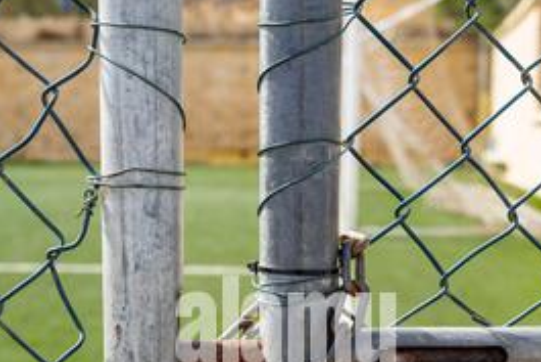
Seen from the camera, the horizontal metal bar near column 221, row 356 lies at a depth of 105.9 centimetres.
